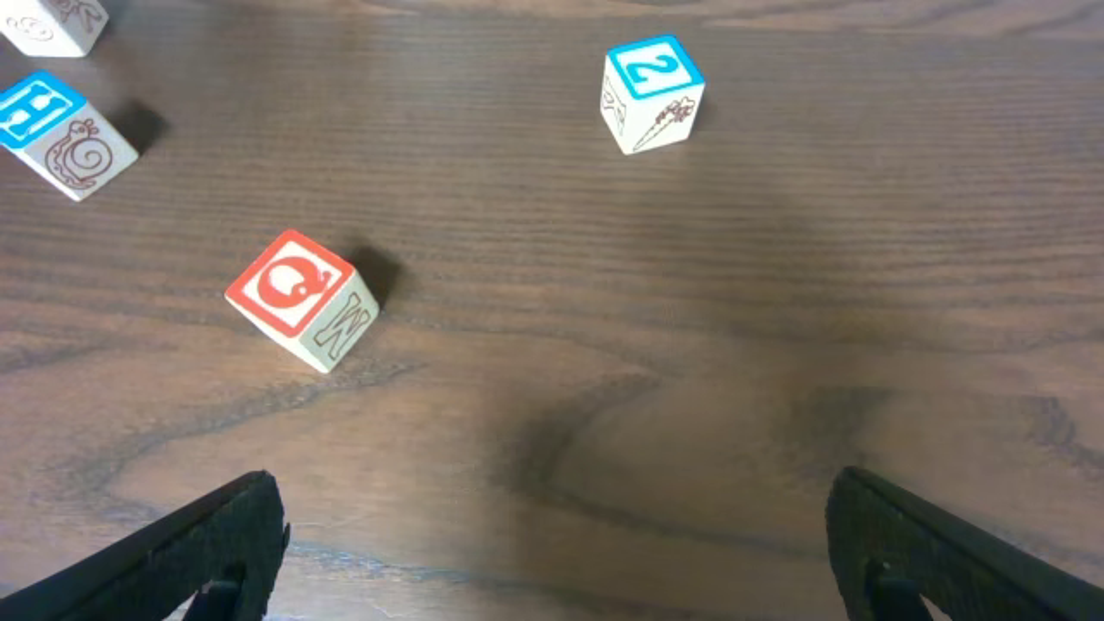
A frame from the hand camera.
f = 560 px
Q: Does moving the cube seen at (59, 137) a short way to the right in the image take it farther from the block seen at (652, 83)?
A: no
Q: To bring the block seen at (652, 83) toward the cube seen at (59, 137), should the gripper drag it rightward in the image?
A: no
